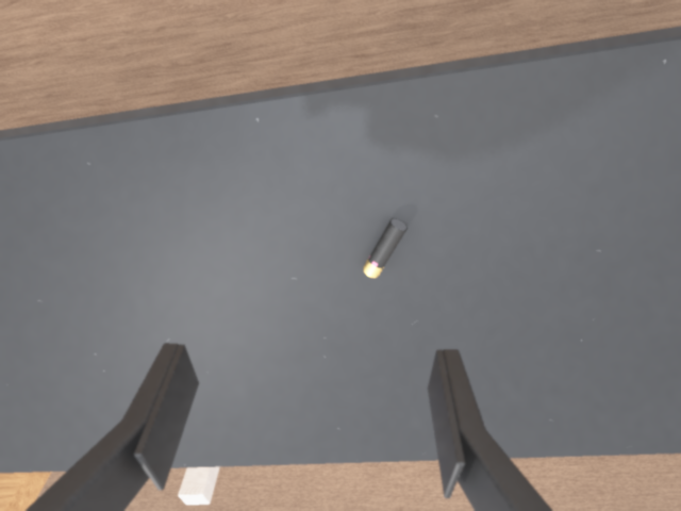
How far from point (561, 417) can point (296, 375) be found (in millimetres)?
391

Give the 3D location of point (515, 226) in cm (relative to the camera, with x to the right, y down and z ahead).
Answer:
(17.1, -2.9, 40.4)

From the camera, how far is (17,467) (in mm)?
790

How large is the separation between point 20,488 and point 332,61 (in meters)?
1.505

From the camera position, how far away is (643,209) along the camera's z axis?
386 millimetres

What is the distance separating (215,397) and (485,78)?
1.777 ft

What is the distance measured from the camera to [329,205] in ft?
1.310

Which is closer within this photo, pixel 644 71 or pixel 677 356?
pixel 644 71

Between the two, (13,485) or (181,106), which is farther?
(13,485)

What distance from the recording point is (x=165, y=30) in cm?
117.2

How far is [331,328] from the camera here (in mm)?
507

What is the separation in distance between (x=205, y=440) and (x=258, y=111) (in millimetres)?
572

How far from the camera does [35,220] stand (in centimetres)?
42.6

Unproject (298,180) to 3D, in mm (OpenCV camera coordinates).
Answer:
(-39, -70, 384)

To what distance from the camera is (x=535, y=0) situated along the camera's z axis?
1088 millimetres

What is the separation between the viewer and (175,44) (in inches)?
46.98

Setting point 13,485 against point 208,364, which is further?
point 13,485

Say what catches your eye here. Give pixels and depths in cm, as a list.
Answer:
- battery (384, 247): 40.5 cm
